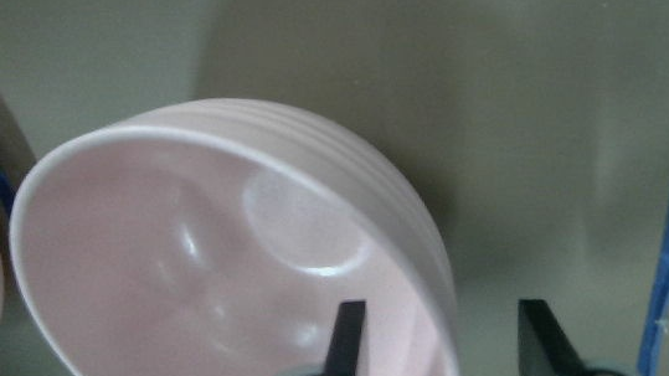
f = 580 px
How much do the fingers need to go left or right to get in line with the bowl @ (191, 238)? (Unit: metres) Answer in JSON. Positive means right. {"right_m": -0.082}
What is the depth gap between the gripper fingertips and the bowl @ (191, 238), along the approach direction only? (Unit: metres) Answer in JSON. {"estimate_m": 0.034}
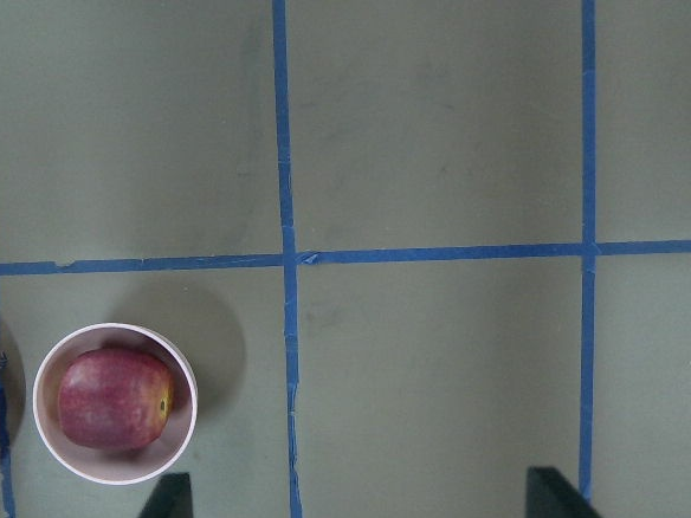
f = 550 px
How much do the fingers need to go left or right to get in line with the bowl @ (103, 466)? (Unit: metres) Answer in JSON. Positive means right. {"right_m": -0.173}
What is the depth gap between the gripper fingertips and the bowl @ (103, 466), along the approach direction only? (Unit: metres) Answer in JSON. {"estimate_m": 0.241}
